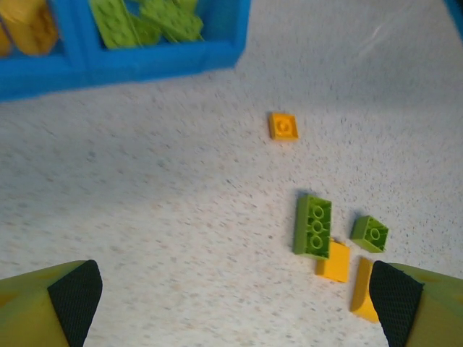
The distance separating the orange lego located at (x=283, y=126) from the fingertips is 27.0 cm.
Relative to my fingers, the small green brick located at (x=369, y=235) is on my right.
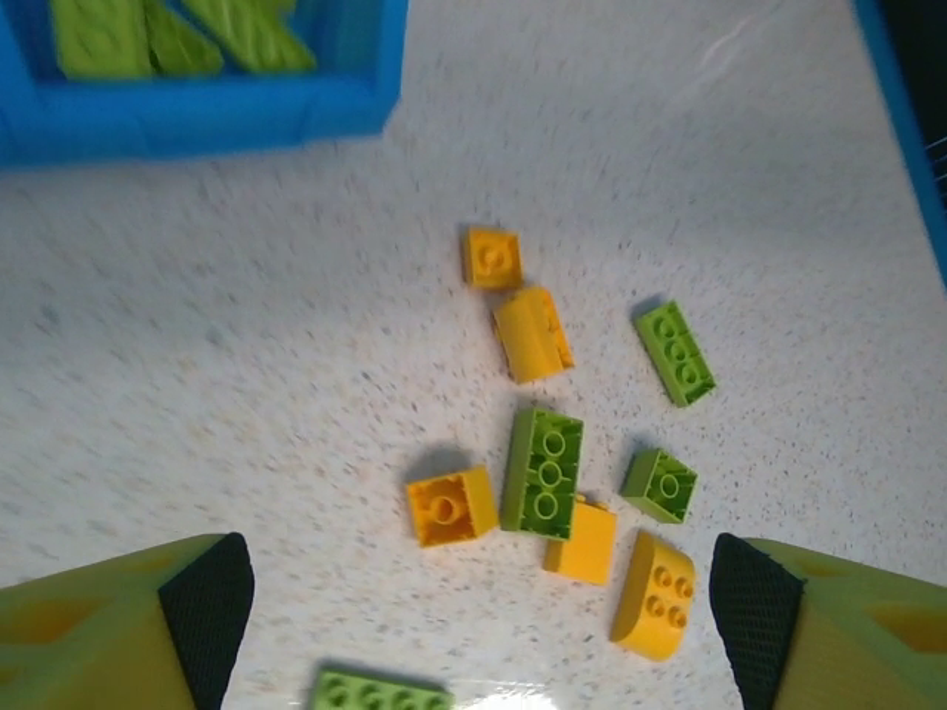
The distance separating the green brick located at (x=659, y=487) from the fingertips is 25.7 cm.
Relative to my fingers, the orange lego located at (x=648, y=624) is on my right.
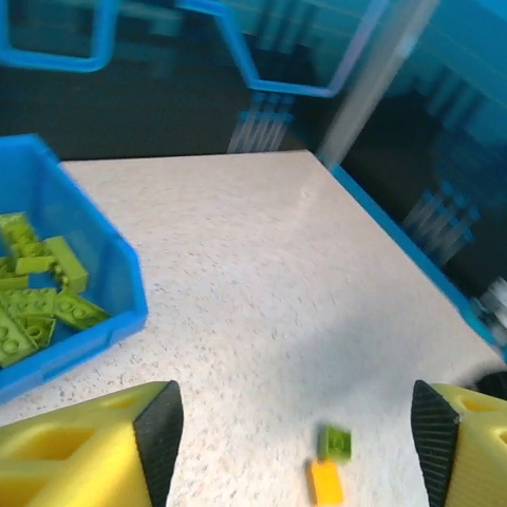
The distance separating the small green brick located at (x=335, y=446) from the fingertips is 40.3 cm.
